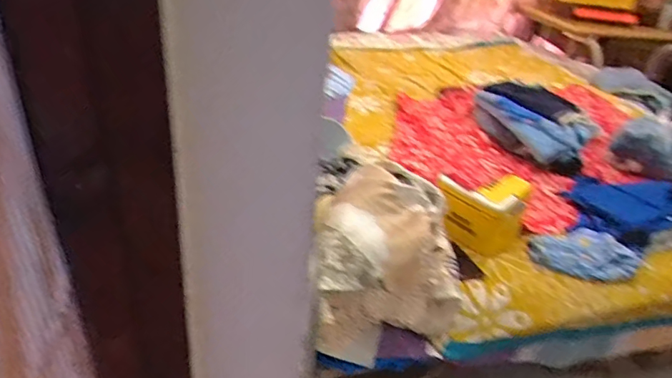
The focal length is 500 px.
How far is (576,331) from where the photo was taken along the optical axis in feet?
3.915

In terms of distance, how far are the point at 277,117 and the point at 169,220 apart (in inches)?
4.43

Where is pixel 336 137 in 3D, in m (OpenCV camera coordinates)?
(0.001, -0.139, 1.349)

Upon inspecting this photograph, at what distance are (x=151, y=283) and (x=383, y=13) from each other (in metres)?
2.363

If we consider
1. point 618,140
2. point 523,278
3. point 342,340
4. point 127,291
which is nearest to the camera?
point 127,291

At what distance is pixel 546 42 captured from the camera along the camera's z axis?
2.474 m

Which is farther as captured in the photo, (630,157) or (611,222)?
(630,157)

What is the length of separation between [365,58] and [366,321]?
151.3 cm

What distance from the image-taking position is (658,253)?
137.8 centimetres

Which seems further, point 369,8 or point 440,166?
point 369,8

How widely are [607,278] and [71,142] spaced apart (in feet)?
4.316

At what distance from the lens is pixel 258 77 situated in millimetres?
382

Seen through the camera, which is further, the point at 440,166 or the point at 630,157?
the point at 630,157

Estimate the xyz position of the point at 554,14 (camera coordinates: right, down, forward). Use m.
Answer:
(1.111, -0.885, 2.562)

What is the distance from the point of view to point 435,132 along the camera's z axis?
5.798 ft

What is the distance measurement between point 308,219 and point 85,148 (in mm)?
196

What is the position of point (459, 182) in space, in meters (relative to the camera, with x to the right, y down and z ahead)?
(0.315, -0.016, 1.285)

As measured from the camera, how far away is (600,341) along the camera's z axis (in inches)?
50.24

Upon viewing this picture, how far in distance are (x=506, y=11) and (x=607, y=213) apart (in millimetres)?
1443

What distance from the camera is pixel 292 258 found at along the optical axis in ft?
1.506

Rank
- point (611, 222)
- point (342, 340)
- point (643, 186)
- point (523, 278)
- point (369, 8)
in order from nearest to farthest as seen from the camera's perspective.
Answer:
1. point (342, 340)
2. point (523, 278)
3. point (611, 222)
4. point (643, 186)
5. point (369, 8)

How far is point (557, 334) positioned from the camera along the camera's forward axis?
46.62 inches

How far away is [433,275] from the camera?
1.008 metres
